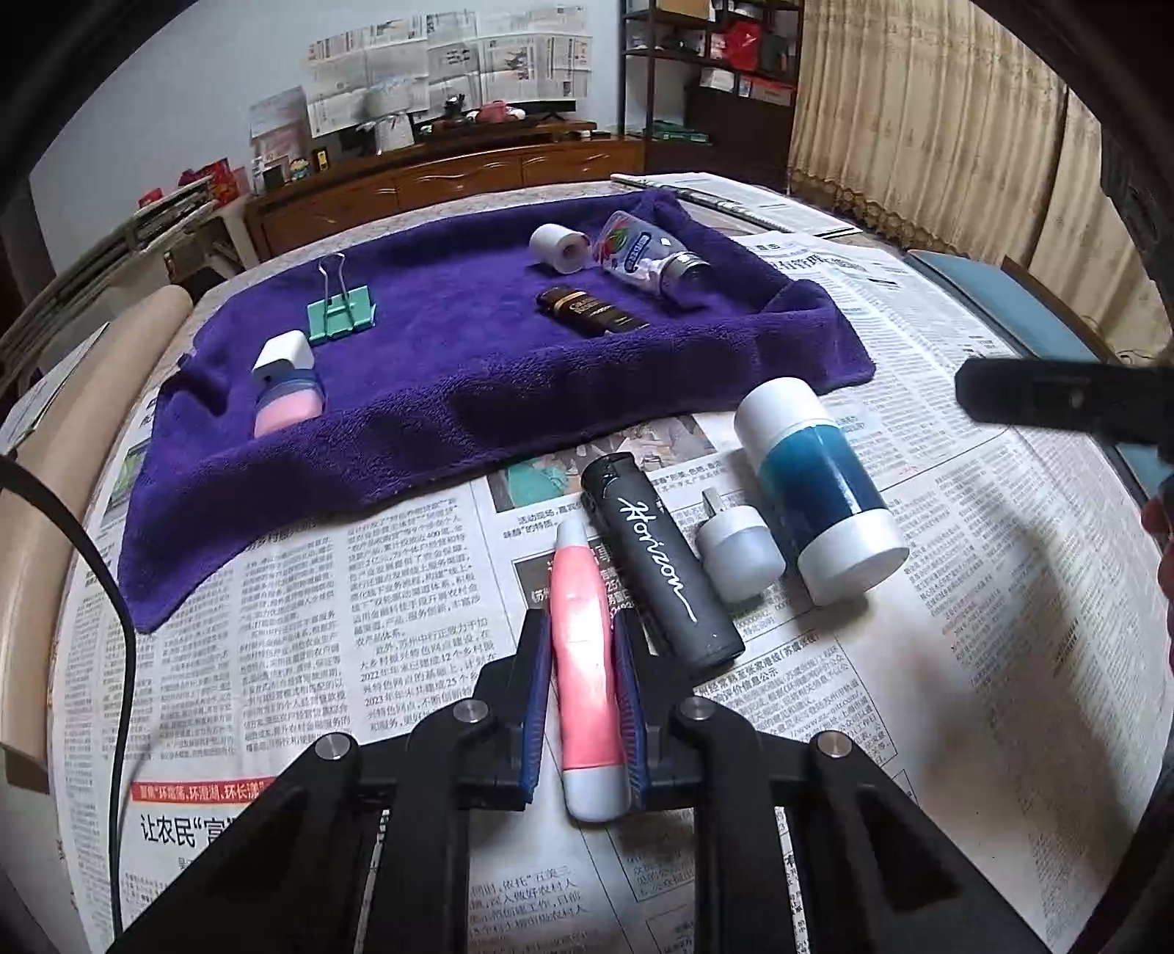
Input: Who's farther from the camera here, the white roll or the small white plug?
Output: the white roll
Input: Who's farther from the camera here, the purple towel or the green binder clip?
Output: the green binder clip
Input: Who's farther from the camera here, the pink eraser-like case or the brown tube?
Output: the brown tube
Input: Who's farther from the camera here, the blue-and-white bottle or the white cap?
Output: the blue-and-white bottle
Input: What does the black lighter measure across? No need to be exact.
Output: 2 centimetres
Input: Depth estimate for the black lighter, please. No need to be exact.
Output: 13 centimetres
